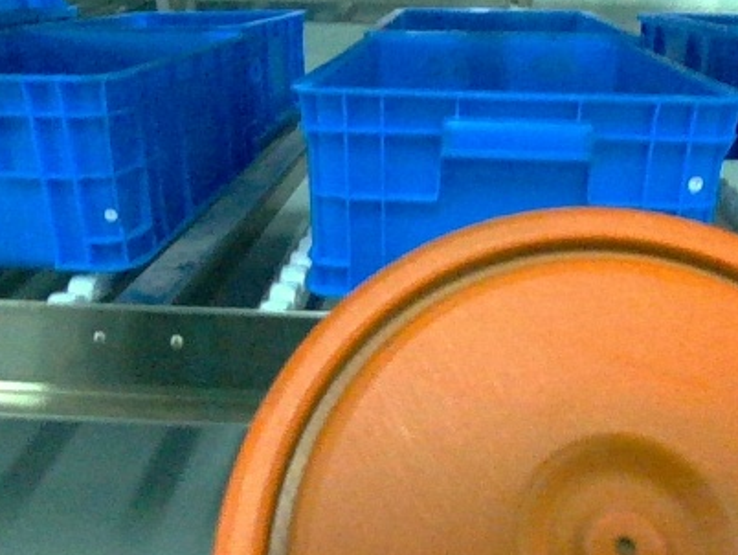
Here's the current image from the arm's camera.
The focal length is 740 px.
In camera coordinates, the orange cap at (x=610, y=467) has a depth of 5 inches.
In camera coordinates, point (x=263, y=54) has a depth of 43 inches.
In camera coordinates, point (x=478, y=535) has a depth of 5 inches.
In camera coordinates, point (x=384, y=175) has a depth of 21 inches.
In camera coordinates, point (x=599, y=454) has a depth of 5 inches.
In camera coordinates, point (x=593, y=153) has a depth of 20 inches.
